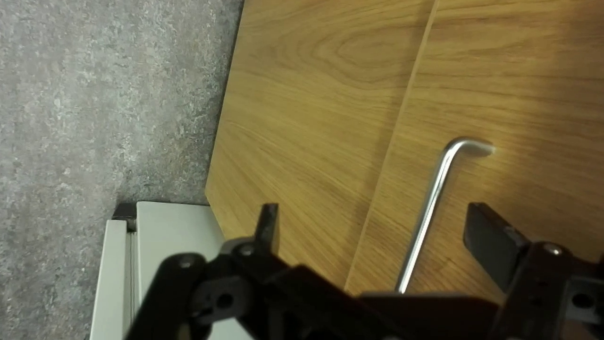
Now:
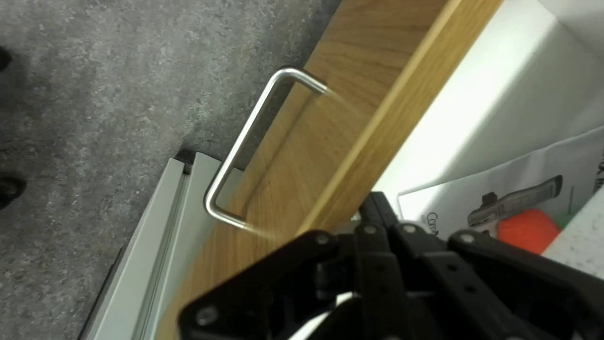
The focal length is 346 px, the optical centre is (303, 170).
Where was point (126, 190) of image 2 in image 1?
[69, 272]
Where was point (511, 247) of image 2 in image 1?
on the gripper
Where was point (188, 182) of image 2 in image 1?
[137, 239]
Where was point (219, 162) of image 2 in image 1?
[166, 204]
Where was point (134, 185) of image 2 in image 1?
[77, 263]
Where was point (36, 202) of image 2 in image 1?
out of view
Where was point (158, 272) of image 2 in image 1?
out of view
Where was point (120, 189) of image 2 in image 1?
[61, 273]
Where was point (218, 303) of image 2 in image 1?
on the gripper
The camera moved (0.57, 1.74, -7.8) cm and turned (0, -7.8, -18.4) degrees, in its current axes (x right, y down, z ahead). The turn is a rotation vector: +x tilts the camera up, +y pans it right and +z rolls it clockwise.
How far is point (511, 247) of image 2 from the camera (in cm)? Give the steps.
Same point in image 1: it moves with the camera, so can't triangulate
Estimated depth ≈ 11.5 cm
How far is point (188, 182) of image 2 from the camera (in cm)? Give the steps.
Same point in image 1: (137, 239)
Lens distortion: small
Corrected for the turn = (137, 239) rotated by (0, 7.8, 18.4) degrees = (179, 190)
Shift in x = 179 - 188 = -9 px, too small to triangulate
Estimated depth ≈ 81.2 cm
